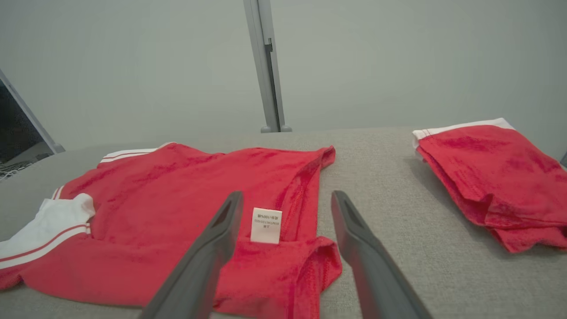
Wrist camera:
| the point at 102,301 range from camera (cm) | 18.7 |
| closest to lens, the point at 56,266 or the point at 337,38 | point at 56,266 |
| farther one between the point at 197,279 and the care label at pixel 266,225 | care label at pixel 266,225 |
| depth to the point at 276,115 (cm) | 77.4 |
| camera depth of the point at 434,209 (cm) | 22.8 |
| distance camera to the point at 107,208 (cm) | 27.9 |
